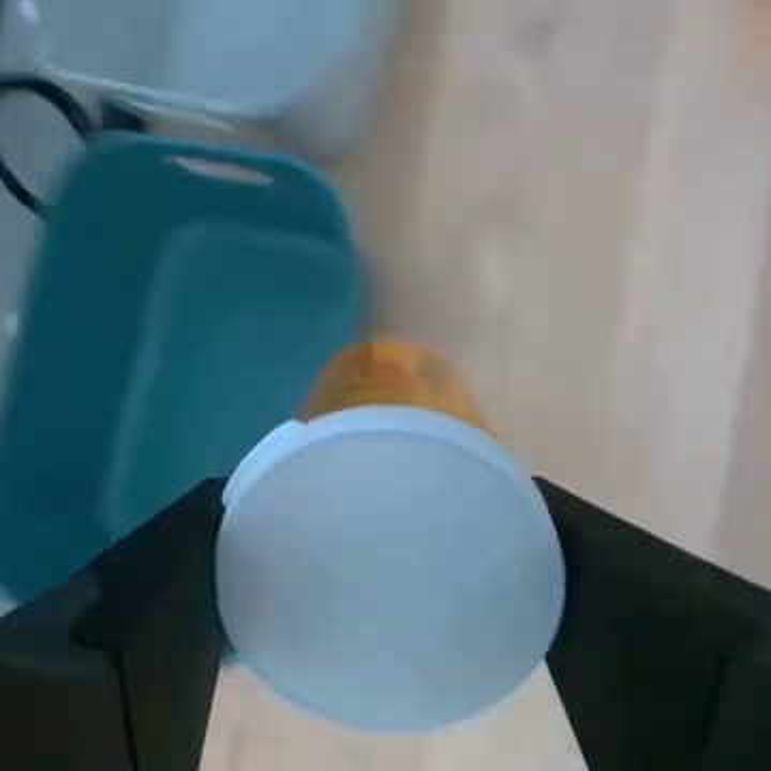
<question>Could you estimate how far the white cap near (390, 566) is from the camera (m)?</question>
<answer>approx. 0.086 m</answer>
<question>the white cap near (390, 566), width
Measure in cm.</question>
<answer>approx. 4.3 cm</answer>
